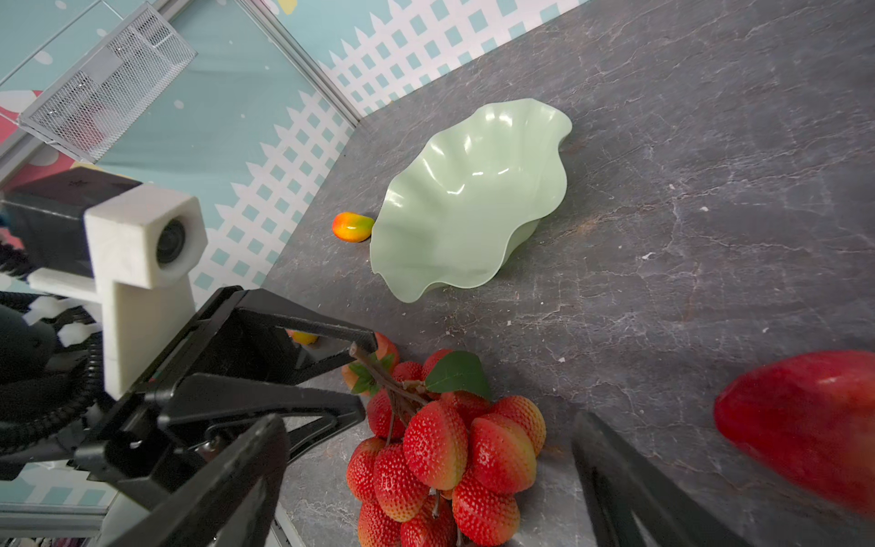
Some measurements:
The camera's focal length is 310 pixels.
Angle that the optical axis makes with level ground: 41 degrees
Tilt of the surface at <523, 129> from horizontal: 52 degrees
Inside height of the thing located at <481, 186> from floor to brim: 5.8 centimeters
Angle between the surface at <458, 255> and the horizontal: 1 degree
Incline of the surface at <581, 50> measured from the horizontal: 0 degrees
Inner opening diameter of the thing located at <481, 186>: 20.7 centimeters
